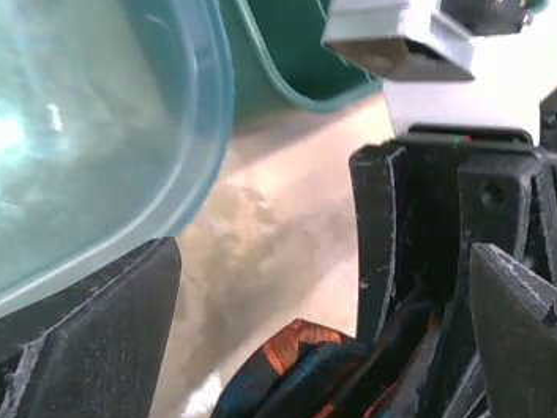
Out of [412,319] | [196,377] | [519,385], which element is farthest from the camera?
[196,377]

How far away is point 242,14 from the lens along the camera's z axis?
22.8 cm

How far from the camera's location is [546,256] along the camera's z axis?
0.18 metres

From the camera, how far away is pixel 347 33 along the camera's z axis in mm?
189

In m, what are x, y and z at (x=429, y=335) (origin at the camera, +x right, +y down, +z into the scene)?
(0.051, 0.042, 0.205)

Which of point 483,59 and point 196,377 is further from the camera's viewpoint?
point 196,377

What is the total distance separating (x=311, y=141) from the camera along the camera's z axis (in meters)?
0.36

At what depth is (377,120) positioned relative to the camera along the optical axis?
0.40m

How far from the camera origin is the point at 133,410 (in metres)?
0.13

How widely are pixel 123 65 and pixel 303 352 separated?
169mm

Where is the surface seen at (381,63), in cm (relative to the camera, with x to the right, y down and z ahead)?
(3.4, -4.8, 19.8)

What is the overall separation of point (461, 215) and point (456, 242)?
27 mm

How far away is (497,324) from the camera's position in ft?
0.39

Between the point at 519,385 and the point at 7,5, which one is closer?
the point at 519,385

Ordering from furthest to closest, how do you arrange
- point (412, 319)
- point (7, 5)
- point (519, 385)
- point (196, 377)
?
point (196, 377) → point (7, 5) → point (412, 319) → point (519, 385)

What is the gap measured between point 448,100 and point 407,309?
7.4 centimetres

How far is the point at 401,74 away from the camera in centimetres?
20.3

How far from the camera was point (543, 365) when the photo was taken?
9.0 centimetres

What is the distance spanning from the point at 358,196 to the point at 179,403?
0.426 feet

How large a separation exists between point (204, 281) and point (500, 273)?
0.20 metres

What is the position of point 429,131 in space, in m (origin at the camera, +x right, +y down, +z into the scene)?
(0.055, -0.028, 0.217)

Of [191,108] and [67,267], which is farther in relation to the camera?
[67,267]

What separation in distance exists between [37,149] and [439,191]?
16.1 centimetres
